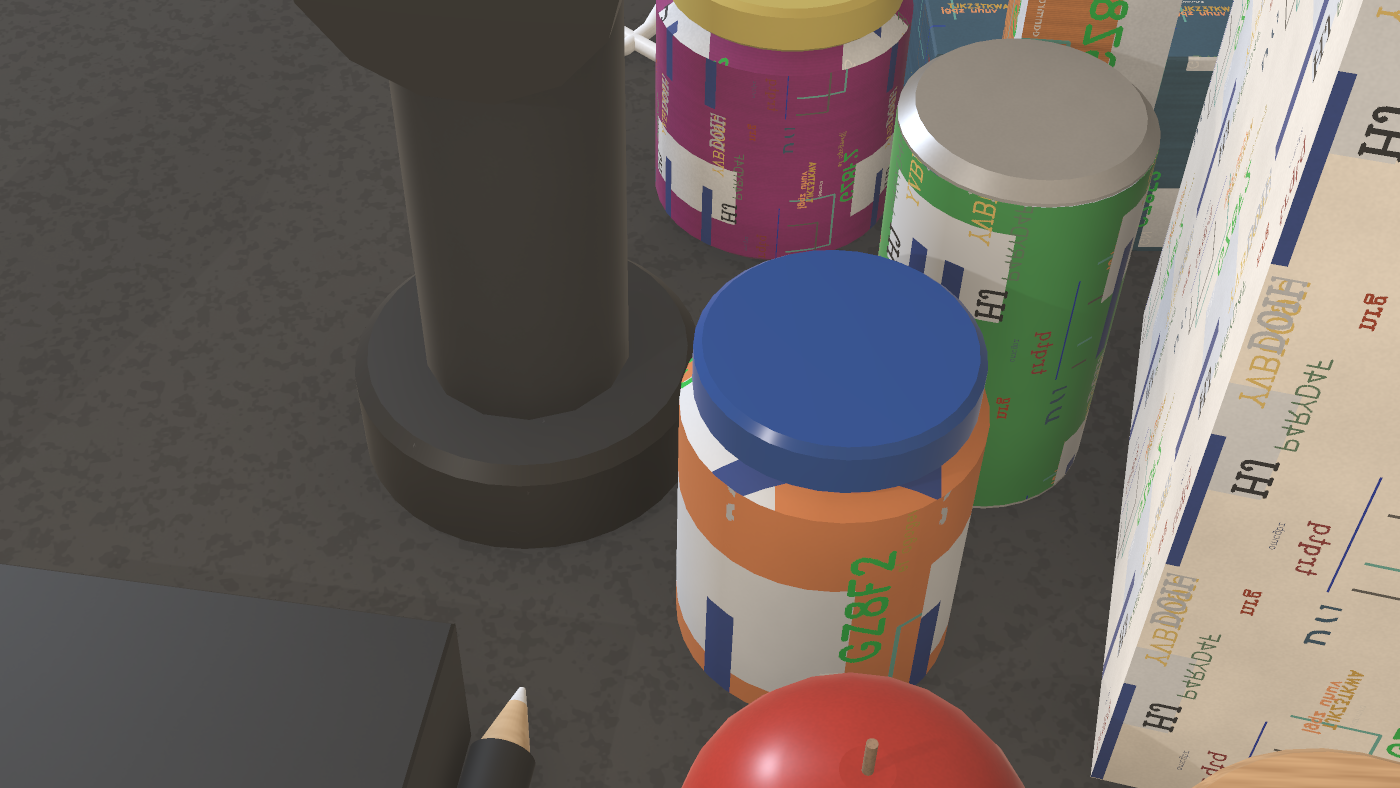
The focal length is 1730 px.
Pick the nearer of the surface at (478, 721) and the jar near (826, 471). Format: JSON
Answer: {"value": "jar near (826, 471)"}
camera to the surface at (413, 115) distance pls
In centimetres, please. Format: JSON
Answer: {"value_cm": 41.0}
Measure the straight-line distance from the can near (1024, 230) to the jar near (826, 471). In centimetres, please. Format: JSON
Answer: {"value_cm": 8.7}
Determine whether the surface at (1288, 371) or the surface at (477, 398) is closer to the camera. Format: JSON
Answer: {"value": "surface at (1288, 371)"}
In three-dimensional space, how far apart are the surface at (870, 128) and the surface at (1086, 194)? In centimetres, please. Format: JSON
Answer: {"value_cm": 13.5}
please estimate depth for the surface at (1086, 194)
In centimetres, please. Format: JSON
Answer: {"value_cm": 41.5}
